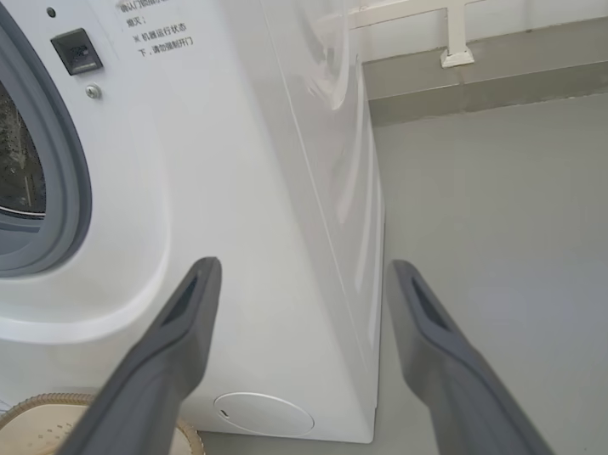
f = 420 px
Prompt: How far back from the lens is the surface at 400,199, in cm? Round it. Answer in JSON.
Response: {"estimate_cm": 78}

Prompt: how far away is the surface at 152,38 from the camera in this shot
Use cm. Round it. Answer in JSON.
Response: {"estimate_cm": 18}

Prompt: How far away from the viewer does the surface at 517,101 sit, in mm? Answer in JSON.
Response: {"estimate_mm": 927}

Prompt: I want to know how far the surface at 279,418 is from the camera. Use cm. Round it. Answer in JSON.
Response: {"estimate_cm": 44}

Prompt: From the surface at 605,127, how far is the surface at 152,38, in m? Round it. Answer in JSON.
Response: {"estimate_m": 0.90}

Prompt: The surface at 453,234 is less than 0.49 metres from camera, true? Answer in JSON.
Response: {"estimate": false}

